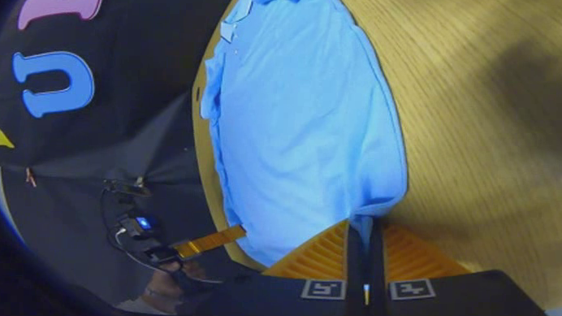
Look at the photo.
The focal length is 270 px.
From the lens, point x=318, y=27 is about twenty centimetres away.
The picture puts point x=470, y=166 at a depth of ten centimetres.
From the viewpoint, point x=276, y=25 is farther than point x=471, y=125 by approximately eighteen centimetres.
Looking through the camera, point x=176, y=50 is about seventy centimetres away.
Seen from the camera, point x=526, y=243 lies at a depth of seven centimetres.
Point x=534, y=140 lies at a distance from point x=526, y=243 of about six centimetres.
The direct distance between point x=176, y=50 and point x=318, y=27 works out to sixty-six centimetres.
